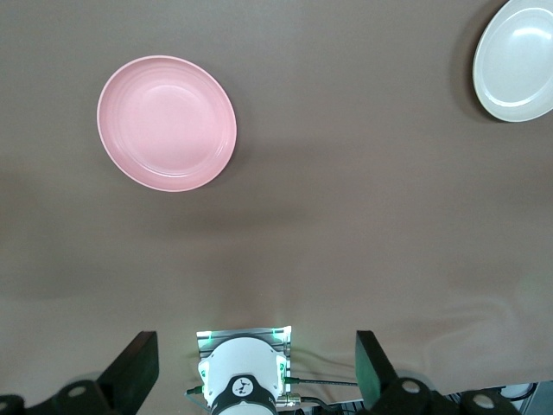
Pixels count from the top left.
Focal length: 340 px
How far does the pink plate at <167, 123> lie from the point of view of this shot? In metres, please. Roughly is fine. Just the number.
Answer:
0.51
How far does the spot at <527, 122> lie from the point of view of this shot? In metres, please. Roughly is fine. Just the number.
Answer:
0.58
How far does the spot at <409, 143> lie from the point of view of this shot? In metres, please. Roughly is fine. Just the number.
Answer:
0.57
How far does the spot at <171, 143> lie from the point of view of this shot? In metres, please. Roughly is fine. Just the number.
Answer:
0.52
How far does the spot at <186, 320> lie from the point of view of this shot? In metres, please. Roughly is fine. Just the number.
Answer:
0.67
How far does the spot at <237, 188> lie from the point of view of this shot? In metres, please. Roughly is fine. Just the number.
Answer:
0.57
